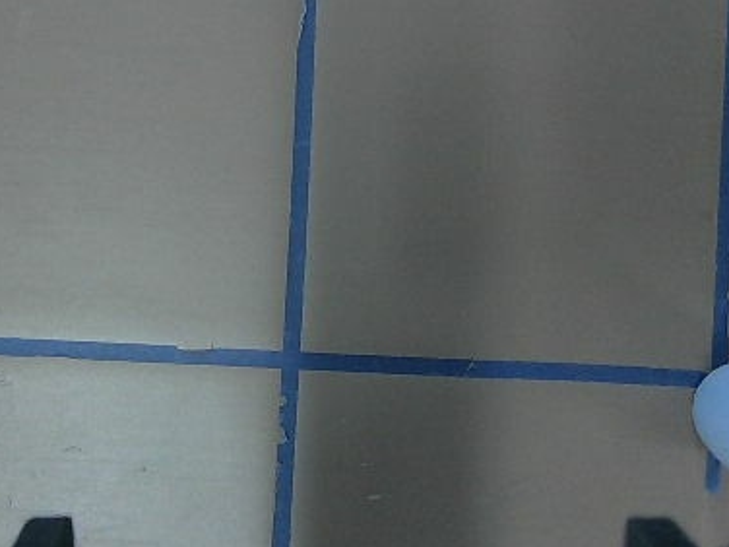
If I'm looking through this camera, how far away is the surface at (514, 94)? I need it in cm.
51.4 centimetres.

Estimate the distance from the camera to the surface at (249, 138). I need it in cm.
49.9 centimetres.

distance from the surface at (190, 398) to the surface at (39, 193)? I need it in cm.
14.4 centimetres.

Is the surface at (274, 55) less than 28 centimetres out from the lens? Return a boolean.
False

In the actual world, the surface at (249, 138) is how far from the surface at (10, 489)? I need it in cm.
23.9 centimetres.

